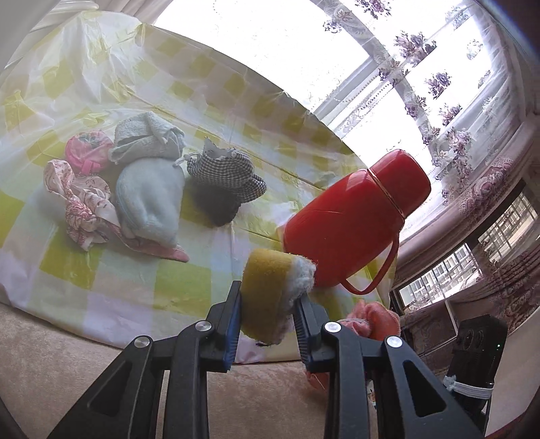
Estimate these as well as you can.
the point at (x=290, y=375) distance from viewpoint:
0.182 m
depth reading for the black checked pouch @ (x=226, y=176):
0.236 m
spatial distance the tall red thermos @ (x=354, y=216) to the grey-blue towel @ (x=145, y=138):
0.267 m
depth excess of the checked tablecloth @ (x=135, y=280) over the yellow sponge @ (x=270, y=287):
0.053 m
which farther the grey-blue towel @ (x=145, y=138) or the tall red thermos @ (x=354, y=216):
The tall red thermos
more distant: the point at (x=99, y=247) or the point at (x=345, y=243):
The point at (x=345, y=243)
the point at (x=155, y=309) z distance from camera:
0.149 m
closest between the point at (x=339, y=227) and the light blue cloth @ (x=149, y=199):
The light blue cloth @ (x=149, y=199)
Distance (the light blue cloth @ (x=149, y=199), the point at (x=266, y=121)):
0.486 m
